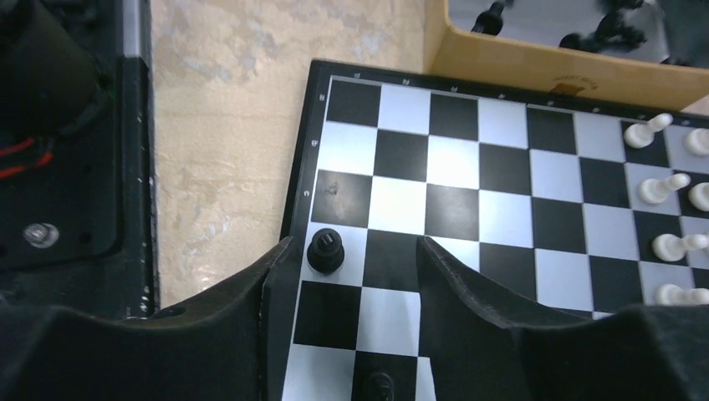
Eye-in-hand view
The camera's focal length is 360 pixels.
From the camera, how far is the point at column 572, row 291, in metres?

around 0.199 m

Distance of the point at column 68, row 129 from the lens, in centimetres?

around 20.1 cm

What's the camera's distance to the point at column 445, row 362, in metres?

around 0.101 m

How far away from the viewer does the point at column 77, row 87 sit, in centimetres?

around 19.5 cm

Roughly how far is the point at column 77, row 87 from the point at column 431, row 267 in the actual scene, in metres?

around 0.210 m

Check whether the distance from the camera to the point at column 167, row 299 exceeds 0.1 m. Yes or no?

yes

